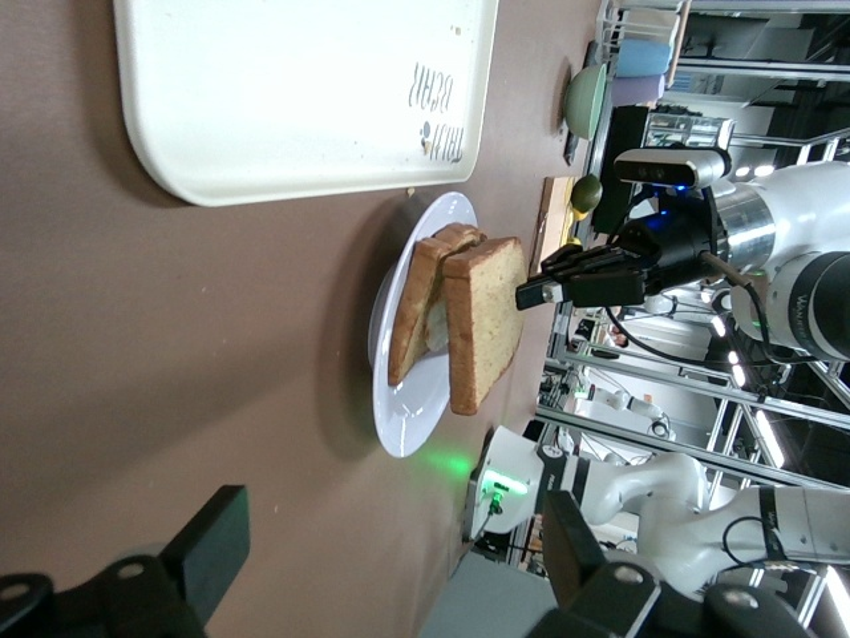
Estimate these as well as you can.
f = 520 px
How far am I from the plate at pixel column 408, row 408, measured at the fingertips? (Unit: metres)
approximately 0.269 meters
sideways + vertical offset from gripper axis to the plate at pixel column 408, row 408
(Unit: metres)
left by 0.008 meters, down by 0.031 meters
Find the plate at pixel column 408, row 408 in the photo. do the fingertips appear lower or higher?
lower
